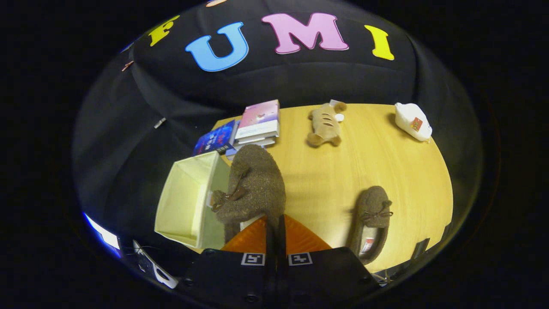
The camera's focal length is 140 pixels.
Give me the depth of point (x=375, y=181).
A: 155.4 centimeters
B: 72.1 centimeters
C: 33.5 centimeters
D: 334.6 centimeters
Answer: C
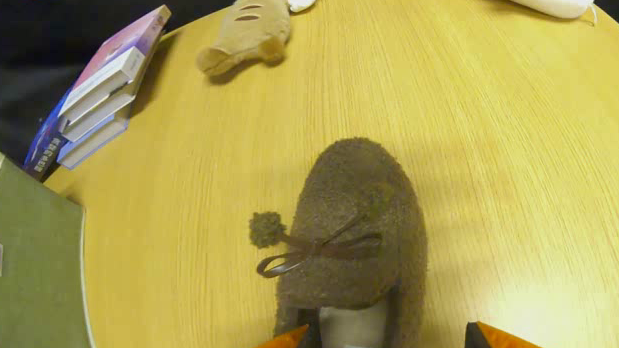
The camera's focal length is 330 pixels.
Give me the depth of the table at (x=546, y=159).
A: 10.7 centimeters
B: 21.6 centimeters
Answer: B
